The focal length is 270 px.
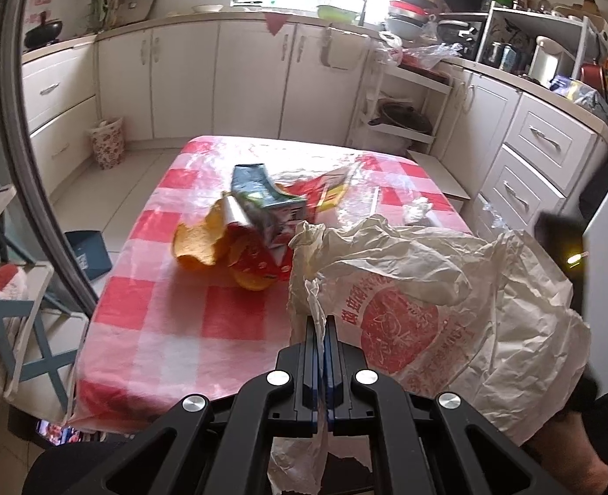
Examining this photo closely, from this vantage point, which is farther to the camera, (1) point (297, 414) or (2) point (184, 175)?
(2) point (184, 175)

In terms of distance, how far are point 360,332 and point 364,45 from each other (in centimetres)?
128.4

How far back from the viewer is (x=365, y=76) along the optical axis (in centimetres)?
113.4

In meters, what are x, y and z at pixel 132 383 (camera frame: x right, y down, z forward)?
(-0.133, 0.102, 0.157)

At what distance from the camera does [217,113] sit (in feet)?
4.10

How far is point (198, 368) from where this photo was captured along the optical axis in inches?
7.17

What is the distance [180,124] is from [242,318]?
141.7cm

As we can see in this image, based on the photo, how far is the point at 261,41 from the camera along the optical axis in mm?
1004

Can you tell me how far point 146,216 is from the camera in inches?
11.86

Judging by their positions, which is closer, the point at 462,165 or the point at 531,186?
the point at 531,186

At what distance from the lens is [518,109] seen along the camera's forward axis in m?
0.61

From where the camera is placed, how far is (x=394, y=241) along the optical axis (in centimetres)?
13.7

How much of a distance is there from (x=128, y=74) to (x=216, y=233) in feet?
4.70

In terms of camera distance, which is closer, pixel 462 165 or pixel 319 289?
pixel 319 289

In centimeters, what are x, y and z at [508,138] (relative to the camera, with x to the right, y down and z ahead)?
(70.0, -38.5, 67.7)

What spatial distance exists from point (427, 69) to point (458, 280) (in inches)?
49.73

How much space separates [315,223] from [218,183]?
0.624ft

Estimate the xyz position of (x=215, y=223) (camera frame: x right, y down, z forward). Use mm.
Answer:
(-98, -27, 289)

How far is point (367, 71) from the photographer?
1.11 meters

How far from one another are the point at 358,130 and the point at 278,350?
1266 mm

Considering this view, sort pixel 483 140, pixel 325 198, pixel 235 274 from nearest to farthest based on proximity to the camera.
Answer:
pixel 235 274
pixel 325 198
pixel 483 140

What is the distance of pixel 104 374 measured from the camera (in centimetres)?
15.4

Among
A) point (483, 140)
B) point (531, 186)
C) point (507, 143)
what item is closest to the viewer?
point (531, 186)
